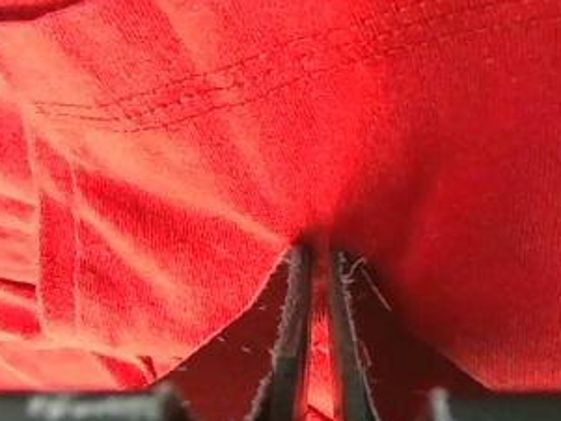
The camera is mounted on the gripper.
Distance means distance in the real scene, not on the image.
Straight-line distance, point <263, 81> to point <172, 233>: 5.2 cm.
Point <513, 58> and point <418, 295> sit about 5.2 cm from each other.
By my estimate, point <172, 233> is 17.3 cm from the camera.
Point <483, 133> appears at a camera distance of 12.2 cm.
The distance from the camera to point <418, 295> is 14.3 cm.
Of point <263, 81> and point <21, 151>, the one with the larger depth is point <21, 151>.
